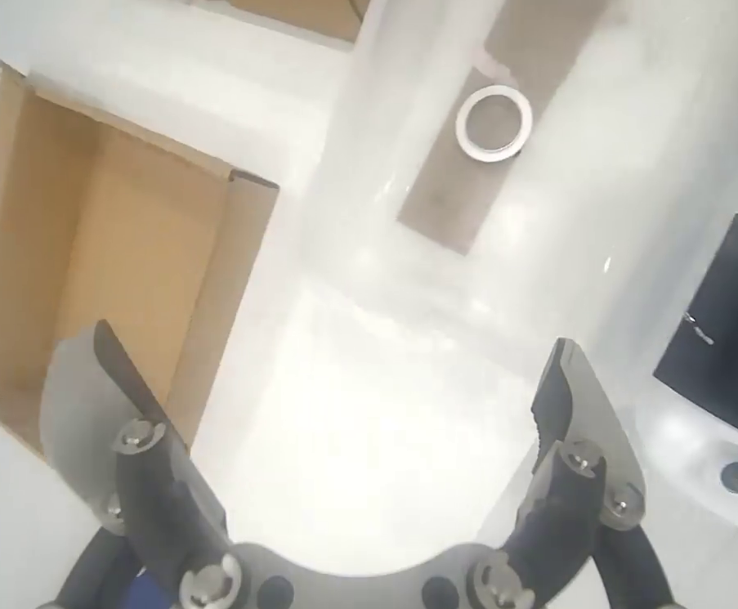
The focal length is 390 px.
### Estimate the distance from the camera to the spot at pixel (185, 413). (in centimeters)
About 33.7 cm.

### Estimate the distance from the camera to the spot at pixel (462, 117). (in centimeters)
About 27.4 cm.

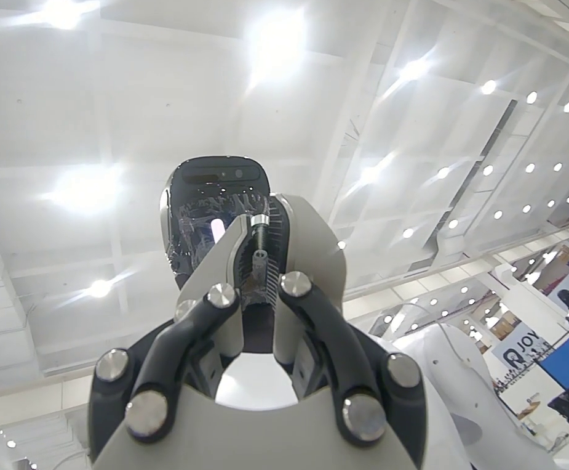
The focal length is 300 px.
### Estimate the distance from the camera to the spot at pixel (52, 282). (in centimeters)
About 354.1 cm.

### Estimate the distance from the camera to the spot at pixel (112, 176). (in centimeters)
About 317.8 cm.

